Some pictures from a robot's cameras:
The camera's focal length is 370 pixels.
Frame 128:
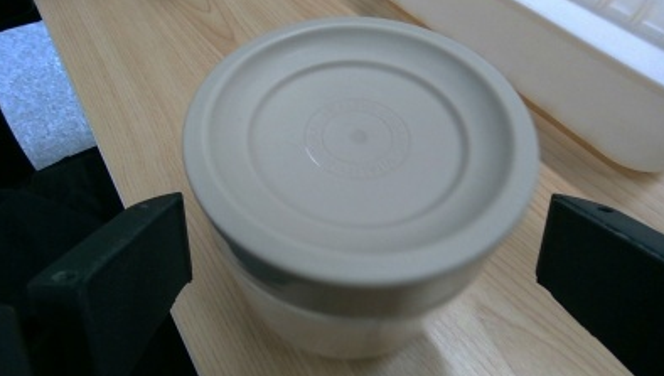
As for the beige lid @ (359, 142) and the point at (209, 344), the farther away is the point at (209, 344).
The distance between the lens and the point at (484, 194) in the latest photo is 0.090 m.
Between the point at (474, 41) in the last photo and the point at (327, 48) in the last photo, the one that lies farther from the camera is the point at (474, 41) in the last photo.
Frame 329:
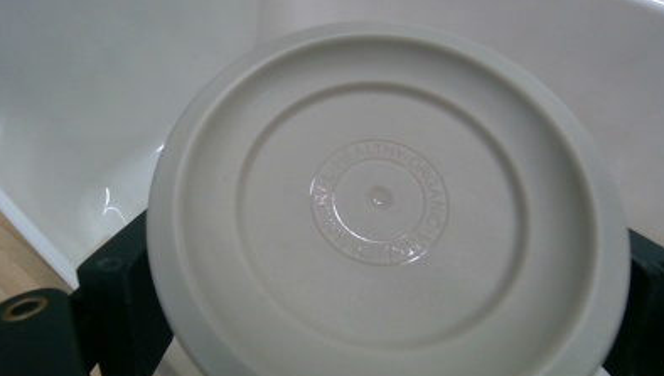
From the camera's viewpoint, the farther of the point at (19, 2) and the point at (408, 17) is the point at (408, 17).
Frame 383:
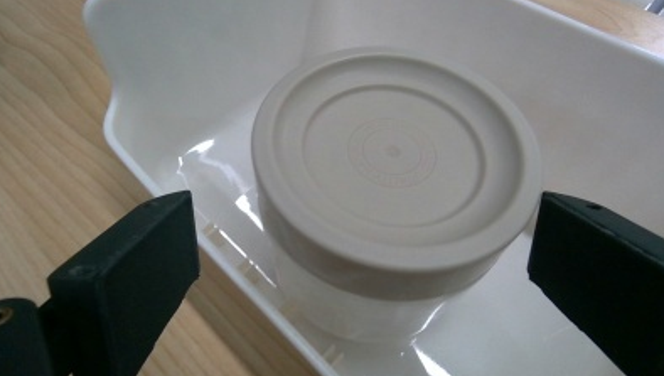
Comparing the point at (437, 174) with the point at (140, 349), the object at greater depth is the point at (437, 174).
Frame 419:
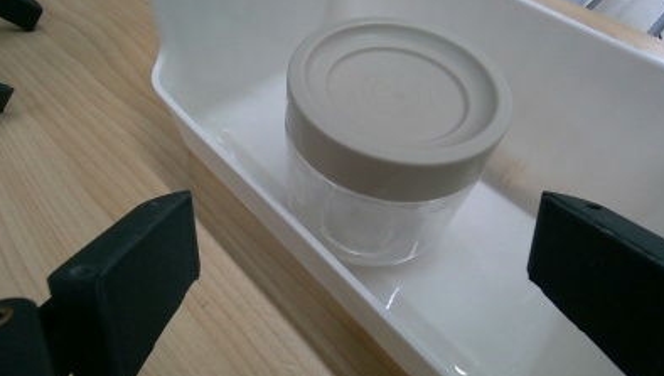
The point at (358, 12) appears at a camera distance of 0.238 m.
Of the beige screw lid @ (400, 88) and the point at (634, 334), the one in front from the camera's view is the point at (634, 334).
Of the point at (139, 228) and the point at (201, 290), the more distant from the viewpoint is the point at (201, 290).
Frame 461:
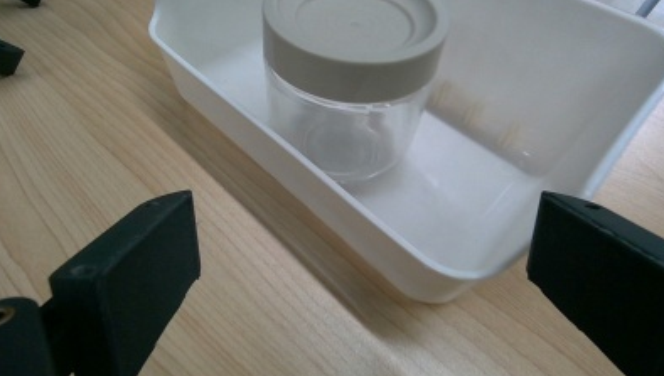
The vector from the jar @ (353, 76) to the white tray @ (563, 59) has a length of 0.126 m.
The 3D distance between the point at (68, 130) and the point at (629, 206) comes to 0.341 m.
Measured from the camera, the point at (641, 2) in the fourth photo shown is 1.773 m away.
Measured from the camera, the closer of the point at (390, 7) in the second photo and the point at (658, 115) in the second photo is the point at (658, 115) in the second photo.
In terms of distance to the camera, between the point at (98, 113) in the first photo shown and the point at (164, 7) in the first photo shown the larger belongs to the point at (164, 7) in the first photo shown.
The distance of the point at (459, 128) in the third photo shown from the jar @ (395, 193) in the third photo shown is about 0.032 m.
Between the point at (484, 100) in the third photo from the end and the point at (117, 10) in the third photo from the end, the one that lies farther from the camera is the point at (117, 10) in the third photo from the end.
